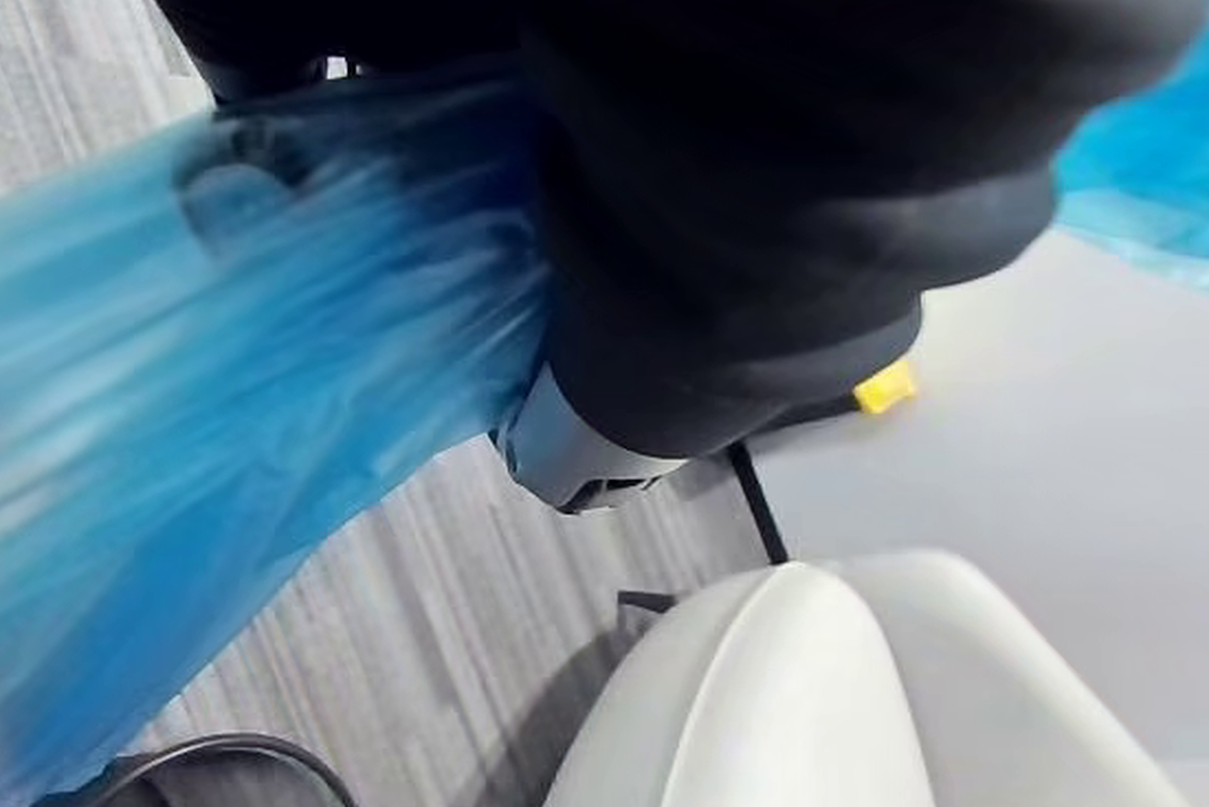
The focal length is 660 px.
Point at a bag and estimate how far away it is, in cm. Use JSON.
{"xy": [161, 471], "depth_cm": 8.0}
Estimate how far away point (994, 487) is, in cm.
138.7
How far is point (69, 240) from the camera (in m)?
0.098
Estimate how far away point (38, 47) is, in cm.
64.3
